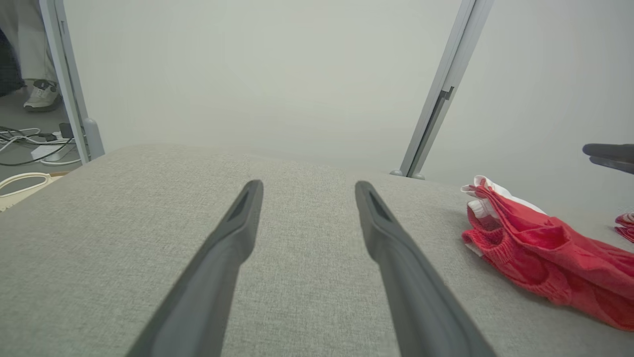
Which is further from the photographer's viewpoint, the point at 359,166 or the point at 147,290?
the point at 359,166

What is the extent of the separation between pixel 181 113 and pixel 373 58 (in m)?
0.57

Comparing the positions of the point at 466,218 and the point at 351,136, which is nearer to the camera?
the point at 466,218

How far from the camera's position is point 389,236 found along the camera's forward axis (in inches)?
2.97

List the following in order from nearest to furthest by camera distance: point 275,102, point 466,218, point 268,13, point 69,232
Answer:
point 69,232 → point 466,218 → point 268,13 → point 275,102

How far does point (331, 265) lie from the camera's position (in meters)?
0.23

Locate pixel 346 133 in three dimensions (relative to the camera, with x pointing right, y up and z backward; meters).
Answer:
(0.088, 0.106, -0.711)

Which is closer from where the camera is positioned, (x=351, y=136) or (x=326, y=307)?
(x=326, y=307)

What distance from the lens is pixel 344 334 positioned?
0.18 m

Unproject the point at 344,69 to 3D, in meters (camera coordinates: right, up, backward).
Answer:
(0.071, 0.262, -0.630)

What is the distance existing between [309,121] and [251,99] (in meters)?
0.17

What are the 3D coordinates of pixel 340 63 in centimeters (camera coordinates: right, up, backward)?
(5.9, 27.5, -62.3)

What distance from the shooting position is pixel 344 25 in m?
0.58

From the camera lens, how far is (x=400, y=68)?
623 mm

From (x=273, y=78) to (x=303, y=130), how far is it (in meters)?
0.16

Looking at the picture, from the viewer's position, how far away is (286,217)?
0.936ft

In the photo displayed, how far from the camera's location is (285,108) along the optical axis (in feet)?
2.25

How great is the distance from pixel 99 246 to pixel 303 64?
56.3 centimetres

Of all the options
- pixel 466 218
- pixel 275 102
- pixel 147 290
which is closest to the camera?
pixel 147 290

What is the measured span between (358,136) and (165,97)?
0.57 metres

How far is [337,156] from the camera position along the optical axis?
750 mm

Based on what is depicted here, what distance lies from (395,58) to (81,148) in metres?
1.07

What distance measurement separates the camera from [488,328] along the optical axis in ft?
0.65
